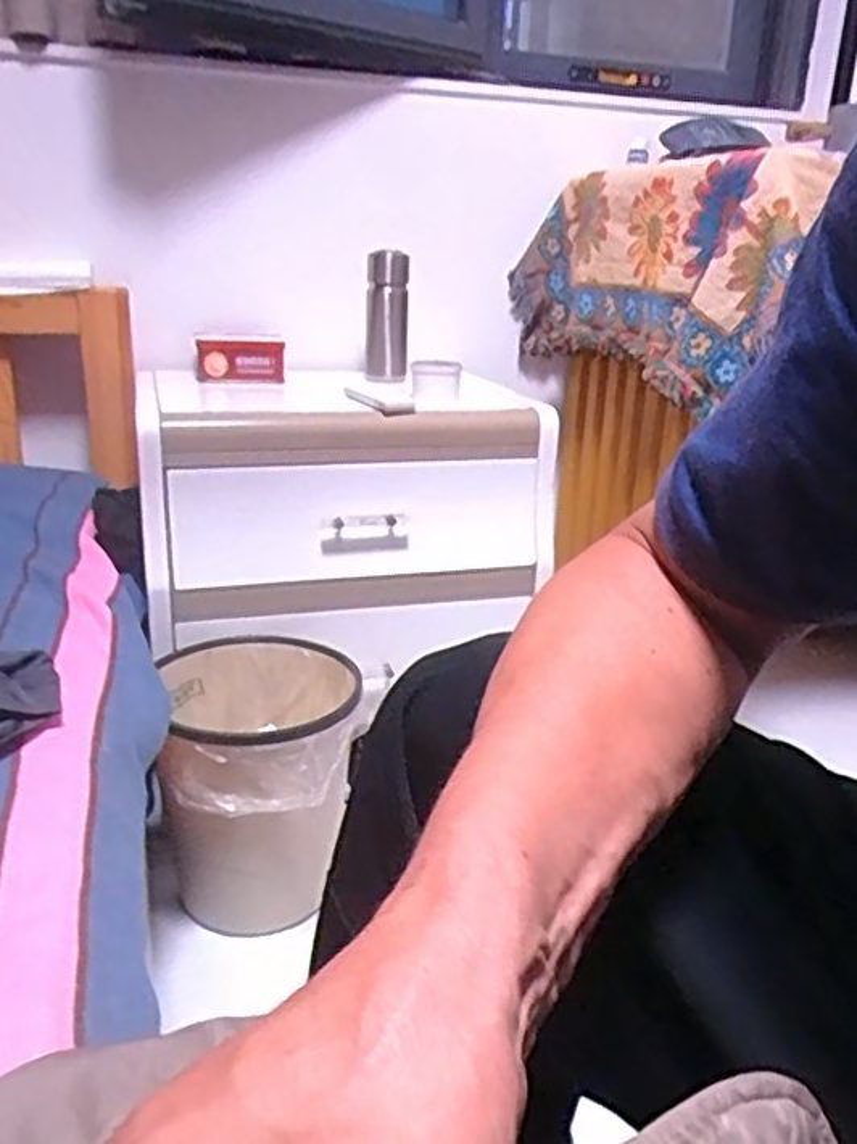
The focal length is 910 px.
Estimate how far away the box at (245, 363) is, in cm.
123.1
